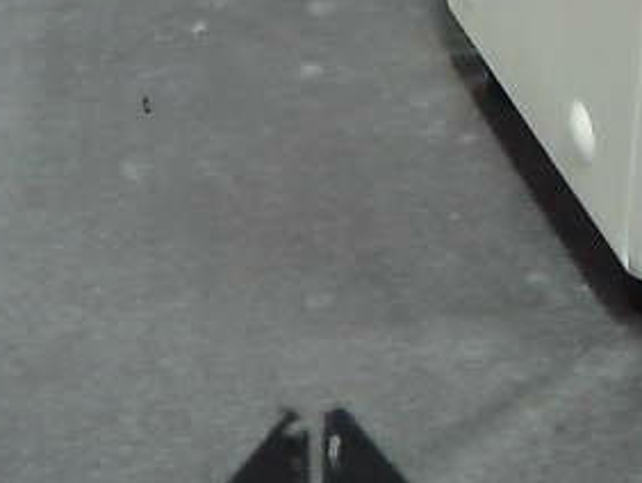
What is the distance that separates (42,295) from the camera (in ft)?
1.162

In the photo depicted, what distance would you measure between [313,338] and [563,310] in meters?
0.078

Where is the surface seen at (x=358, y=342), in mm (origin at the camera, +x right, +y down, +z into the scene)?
(12, 31, 319)

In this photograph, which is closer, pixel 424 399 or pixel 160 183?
pixel 424 399

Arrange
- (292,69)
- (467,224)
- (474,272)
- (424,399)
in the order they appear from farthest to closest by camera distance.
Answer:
(292,69)
(467,224)
(474,272)
(424,399)

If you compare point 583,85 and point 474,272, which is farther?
point 474,272

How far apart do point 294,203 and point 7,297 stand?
0.107m

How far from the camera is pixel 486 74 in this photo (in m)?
0.458

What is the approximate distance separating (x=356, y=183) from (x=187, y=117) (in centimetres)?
9.7

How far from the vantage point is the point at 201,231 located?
1.237 ft

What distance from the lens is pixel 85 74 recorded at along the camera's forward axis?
49.5 centimetres

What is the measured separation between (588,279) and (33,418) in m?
0.177

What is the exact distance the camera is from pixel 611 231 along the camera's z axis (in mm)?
294

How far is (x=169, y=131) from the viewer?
44.2 centimetres

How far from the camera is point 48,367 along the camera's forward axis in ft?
1.059

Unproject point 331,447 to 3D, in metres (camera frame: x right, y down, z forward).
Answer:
(0.001, 0.021, 0.107)

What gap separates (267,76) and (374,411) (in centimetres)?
22.2

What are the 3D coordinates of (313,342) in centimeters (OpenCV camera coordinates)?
(-0.2, 3.1, 32.1)

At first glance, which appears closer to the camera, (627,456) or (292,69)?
(627,456)

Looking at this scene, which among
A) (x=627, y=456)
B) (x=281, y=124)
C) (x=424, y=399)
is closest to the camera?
(x=627, y=456)

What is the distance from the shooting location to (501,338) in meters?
0.315

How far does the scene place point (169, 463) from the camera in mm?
286

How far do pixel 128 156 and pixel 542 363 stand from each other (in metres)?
0.202
